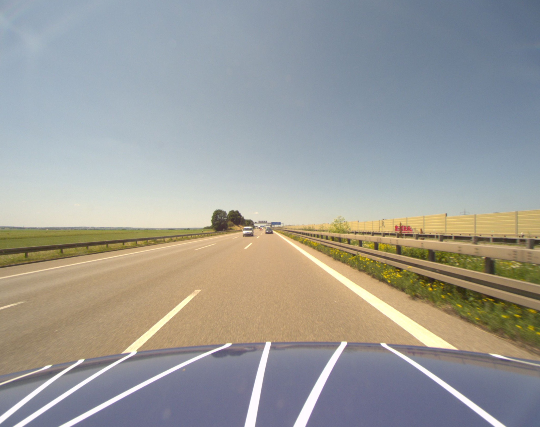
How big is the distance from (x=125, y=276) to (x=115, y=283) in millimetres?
1117

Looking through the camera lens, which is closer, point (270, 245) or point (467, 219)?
point (270, 245)

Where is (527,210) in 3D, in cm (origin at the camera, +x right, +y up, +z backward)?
(2804, 21, -2469)

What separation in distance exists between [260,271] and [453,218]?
126ft

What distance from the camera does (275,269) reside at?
28.3ft

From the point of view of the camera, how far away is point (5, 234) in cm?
6233

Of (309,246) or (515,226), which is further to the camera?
(515,226)

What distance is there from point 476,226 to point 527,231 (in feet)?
19.8

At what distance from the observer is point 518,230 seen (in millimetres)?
25311

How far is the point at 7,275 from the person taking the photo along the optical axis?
8888 millimetres

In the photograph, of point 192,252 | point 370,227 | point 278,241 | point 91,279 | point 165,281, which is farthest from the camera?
point 370,227

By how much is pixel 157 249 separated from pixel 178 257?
22.3 feet

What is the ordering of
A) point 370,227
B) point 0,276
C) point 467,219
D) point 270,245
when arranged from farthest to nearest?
point 370,227
point 467,219
point 270,245
point 0,276

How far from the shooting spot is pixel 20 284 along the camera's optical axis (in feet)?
23.9

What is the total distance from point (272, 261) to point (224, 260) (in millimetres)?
2598

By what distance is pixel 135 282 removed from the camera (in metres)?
7.13

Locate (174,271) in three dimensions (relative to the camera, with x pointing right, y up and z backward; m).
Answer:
(-3.86, -2.34, -8.80)

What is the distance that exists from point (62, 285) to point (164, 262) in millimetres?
4611

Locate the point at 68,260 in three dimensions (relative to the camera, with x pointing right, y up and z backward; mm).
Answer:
(-11974, -2809, -13047)

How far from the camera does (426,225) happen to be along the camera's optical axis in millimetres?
40001

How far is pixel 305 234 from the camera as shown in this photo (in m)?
22.8

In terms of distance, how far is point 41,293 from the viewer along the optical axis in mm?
6119

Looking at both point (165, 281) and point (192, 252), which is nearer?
point (165, 281)
